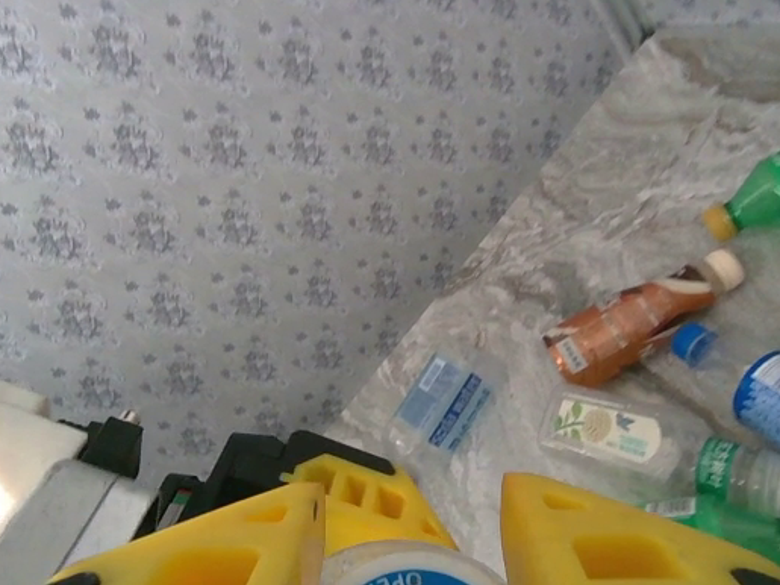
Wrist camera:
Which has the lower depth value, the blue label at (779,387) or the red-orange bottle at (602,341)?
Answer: the blue label
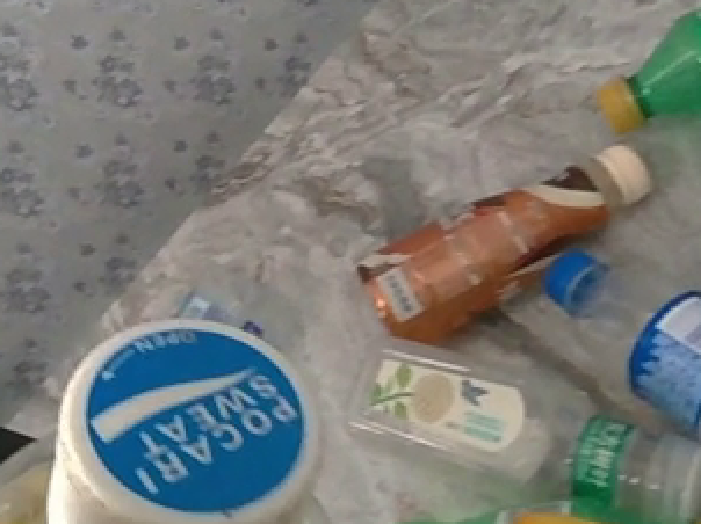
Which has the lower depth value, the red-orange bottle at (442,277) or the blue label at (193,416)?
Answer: the blue label
